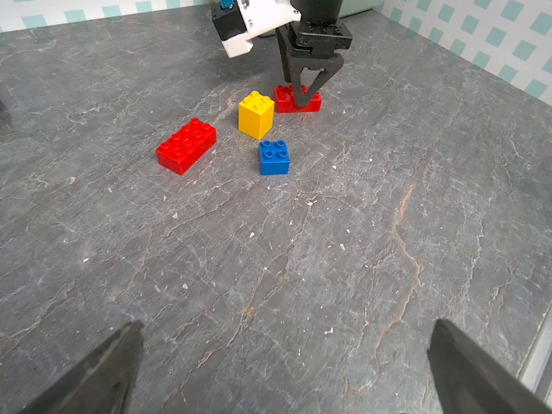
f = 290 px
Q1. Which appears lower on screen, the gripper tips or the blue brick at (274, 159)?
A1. The gripper tips are lower in the image.

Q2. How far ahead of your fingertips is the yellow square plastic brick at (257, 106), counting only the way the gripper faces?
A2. Roughly 27.0 centimetres.

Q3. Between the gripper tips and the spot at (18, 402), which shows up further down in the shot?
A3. In the shot, the spot at (18, 402) appears further down.

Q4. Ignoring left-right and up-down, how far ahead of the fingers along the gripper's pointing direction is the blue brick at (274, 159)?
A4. That'd be 22.8 centimetres.

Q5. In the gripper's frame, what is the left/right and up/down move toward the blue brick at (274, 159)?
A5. Shift 1.0 centimetres left and 3.7 centimetres down.

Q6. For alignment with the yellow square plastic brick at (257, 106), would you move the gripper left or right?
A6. I'm going with left.

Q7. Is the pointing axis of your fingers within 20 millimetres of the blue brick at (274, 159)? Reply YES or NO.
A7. NO

